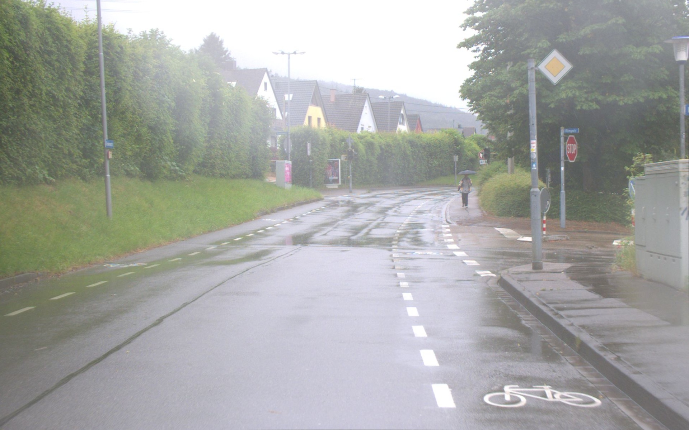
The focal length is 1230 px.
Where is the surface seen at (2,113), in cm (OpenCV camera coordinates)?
(-749, -215, 2713)

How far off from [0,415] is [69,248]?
15.8m

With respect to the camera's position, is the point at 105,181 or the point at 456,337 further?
the point at 105,181

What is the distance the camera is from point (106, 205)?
102 ft

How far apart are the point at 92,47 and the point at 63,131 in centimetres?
277

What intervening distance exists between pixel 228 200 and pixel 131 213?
41.3 feet

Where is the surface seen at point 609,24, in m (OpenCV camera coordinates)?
(8.81, -6.11, 40.50)

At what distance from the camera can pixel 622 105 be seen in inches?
1783

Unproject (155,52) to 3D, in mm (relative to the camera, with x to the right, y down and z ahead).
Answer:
(-6122, -5164, 40360)

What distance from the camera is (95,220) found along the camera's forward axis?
1110 inches

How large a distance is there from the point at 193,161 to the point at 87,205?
1909cm

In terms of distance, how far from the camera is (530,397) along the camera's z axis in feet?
29.1

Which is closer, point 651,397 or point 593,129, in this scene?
point 651,397

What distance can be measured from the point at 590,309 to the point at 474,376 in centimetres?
400

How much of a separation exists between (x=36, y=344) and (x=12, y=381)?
2514 millimetres

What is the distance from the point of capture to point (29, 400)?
8.44 metres

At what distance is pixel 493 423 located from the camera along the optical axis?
7.84 meters

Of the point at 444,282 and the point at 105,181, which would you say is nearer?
the point at 444,282

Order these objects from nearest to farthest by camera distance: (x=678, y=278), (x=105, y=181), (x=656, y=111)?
(x=678, y=278) → (x=105, y=181) → (x=656, y=111)

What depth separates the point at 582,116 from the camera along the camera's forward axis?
43.4 meters

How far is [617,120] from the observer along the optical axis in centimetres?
4294

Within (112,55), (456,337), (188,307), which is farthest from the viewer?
(112,55)

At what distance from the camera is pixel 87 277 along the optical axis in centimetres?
2439
